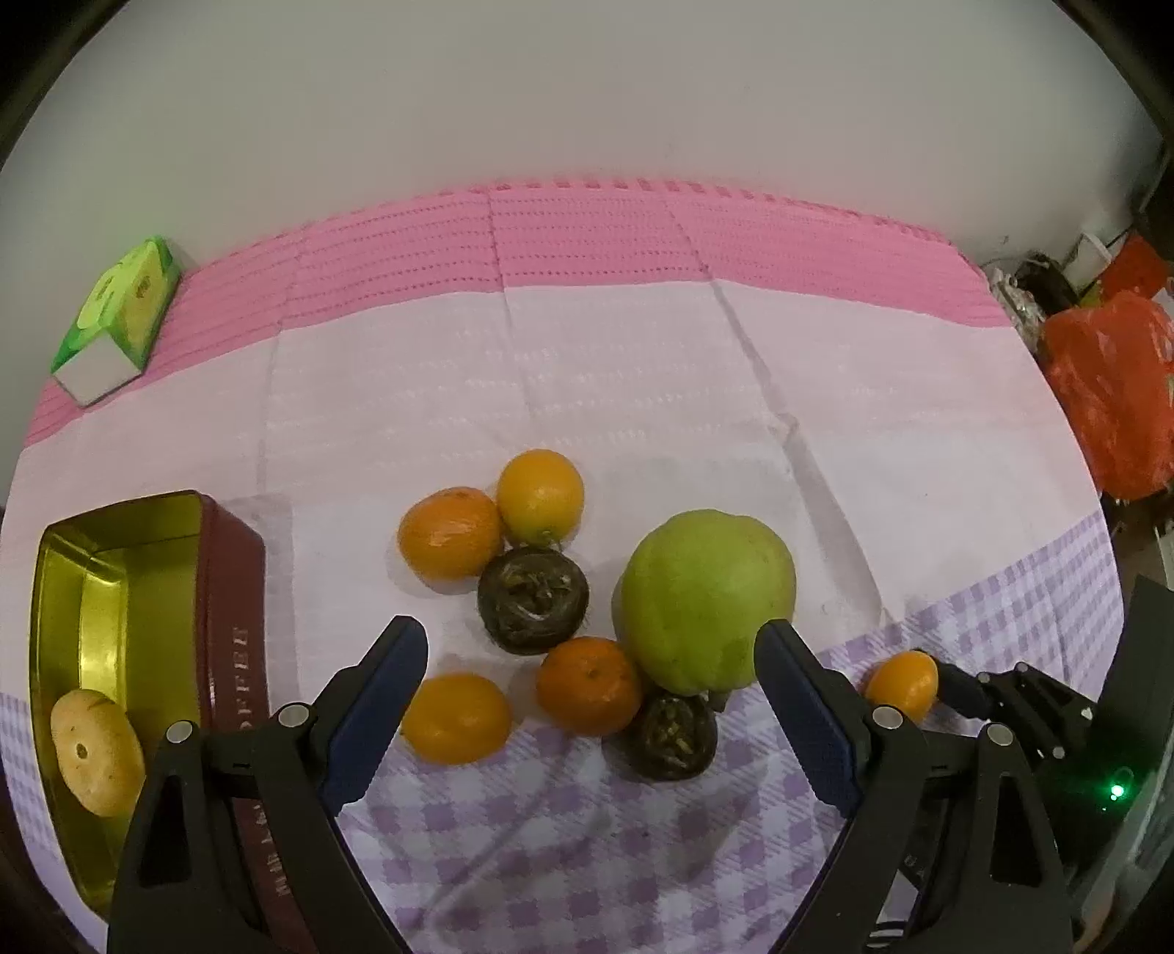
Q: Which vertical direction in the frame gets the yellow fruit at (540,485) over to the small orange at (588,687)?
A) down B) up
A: A
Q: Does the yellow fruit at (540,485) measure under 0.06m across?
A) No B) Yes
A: B
